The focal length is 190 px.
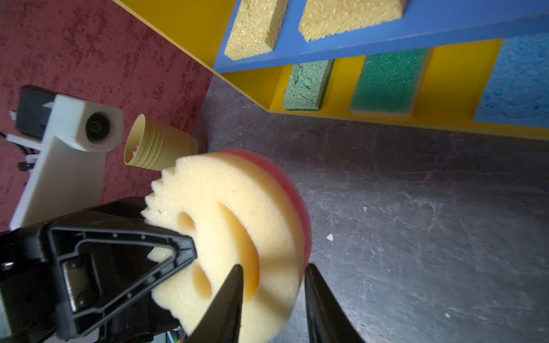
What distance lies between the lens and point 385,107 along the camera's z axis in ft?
0.749

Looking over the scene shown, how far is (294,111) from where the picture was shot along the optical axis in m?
0.354

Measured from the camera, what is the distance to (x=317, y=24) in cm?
15.5

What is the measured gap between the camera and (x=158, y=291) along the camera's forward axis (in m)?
0.125

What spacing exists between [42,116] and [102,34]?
514mm

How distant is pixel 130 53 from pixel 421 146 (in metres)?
0.672

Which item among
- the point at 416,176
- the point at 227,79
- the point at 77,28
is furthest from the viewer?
the point at 77,28

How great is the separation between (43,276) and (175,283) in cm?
7.0

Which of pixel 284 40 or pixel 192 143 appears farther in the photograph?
pixel 192 143

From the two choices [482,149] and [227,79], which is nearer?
[482,149]

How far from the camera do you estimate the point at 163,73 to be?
57.6 centimetres

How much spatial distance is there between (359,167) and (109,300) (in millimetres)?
273

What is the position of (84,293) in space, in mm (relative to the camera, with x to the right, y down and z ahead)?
(-112, 71, 116)

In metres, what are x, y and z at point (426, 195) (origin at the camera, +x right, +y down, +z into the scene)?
(0.170, 0.030, 0.211)

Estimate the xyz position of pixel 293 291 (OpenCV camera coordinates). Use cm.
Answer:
(1.1, 5.4, 9.0)

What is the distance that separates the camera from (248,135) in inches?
16.90

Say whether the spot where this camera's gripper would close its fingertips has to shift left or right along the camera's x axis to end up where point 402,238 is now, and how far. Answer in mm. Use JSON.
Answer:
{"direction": "right", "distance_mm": 148}

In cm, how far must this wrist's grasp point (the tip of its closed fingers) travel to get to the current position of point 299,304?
22.5

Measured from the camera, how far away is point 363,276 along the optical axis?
23.1 centimetres

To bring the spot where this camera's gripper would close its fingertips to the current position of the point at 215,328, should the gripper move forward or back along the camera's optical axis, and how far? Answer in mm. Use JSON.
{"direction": "back", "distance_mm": 34}

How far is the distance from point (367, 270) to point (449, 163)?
14.2 centimetres

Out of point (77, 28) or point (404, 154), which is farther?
point (77, 28)

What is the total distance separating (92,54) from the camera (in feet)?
1.520

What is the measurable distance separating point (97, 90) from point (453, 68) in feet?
2.286

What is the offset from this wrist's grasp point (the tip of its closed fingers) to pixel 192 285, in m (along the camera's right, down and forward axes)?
(-0.046, 0.016, 0.021)

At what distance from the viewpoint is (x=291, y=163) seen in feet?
1.104

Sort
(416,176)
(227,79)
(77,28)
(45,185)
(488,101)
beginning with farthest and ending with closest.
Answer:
(77,28) > (227,79) > (416,176) > (488,101) > (45,185)
